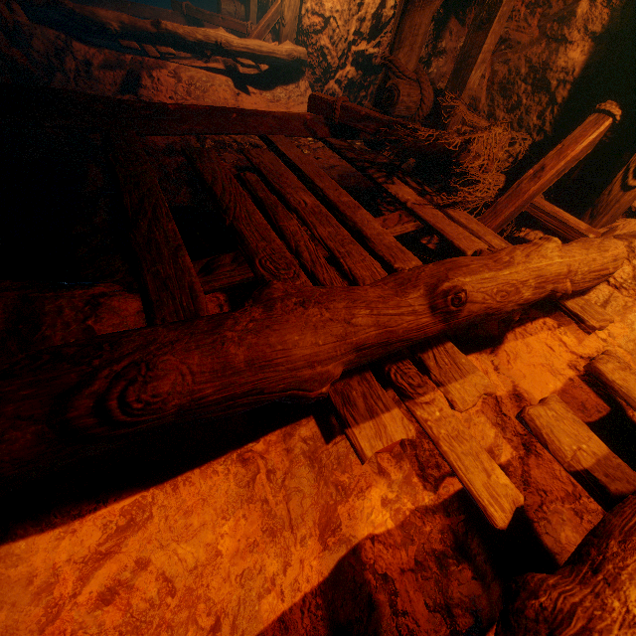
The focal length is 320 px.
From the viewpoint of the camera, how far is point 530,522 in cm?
150

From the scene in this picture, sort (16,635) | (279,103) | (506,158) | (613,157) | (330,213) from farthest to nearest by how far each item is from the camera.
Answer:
(279,103), (506,158), (613,157), (330,213), (16,635)

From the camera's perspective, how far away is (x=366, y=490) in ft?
4.80

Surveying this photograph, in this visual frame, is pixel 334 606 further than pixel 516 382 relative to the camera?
No

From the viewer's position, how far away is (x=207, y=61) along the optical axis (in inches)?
235

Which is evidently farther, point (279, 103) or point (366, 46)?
point (279, 103)

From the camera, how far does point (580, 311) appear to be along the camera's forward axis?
78.3 inches

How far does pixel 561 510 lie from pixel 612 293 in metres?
1.47

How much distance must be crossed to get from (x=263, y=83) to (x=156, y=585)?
7.38 m

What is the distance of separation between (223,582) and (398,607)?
2.35 ft

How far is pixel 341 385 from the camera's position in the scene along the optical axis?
126 centimetres

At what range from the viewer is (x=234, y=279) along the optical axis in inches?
65.7

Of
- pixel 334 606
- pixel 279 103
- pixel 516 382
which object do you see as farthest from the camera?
pixel 279 103

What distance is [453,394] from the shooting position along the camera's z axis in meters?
1.35

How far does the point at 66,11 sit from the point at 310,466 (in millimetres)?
6482

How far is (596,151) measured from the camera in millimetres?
2607

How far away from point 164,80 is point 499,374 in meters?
6.02

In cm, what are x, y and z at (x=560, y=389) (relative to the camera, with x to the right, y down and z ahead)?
(145, 42, 189)

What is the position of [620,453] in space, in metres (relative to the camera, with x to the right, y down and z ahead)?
(1.62, 0.73, 1.70)

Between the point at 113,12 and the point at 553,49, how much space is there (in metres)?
5.70

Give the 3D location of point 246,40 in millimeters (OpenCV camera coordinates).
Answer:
(-1218, -4760, 5449)

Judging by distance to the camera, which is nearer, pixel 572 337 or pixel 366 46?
pixel 572 337

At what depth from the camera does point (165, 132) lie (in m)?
2.64
